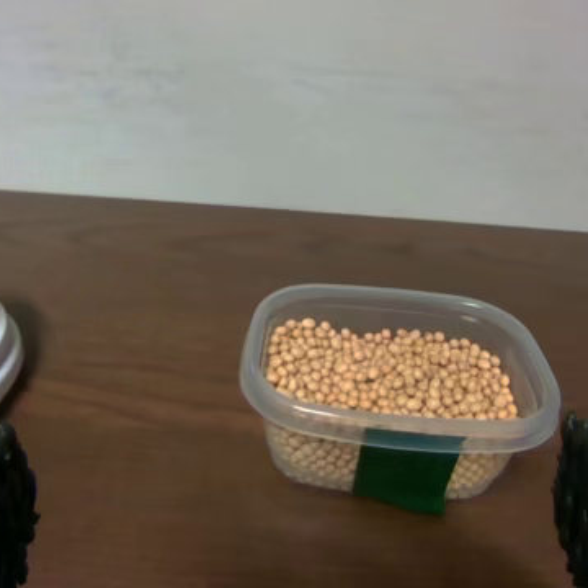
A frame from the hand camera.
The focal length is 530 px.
Which side should I shove the green tape strip from, right or left, so it slides out of the frame across the closer side edge? Answer in JSON. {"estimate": "left"}
If this image were rotated 180 degrees, which side of the green tape strip would the gripper be on, left or right? Answer in JSON. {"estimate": "right"}
